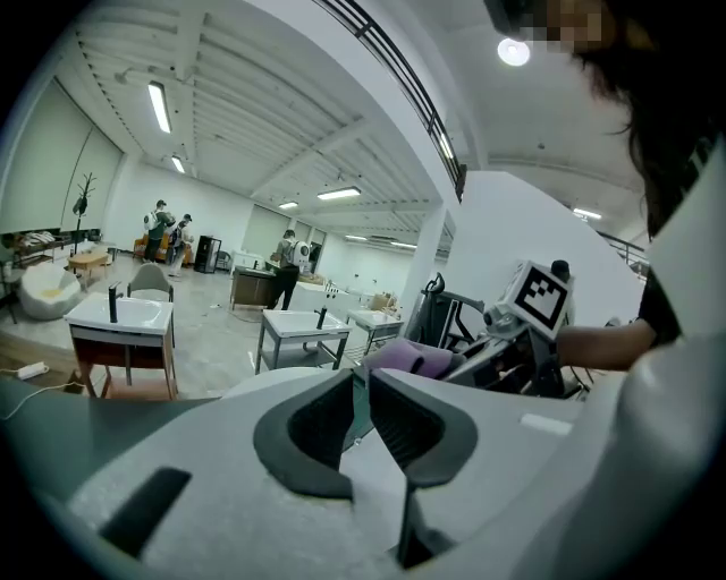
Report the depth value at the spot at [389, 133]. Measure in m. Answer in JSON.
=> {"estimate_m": 1.306}
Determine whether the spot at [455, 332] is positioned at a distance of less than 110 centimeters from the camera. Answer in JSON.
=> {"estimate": false}
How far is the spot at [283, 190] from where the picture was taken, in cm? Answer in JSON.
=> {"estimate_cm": 410.0}
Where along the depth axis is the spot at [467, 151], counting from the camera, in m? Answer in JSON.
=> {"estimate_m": 3.350}
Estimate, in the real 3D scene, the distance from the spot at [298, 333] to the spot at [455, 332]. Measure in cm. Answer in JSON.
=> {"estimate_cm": 148.2}
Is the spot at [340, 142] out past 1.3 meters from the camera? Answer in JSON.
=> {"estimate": true}
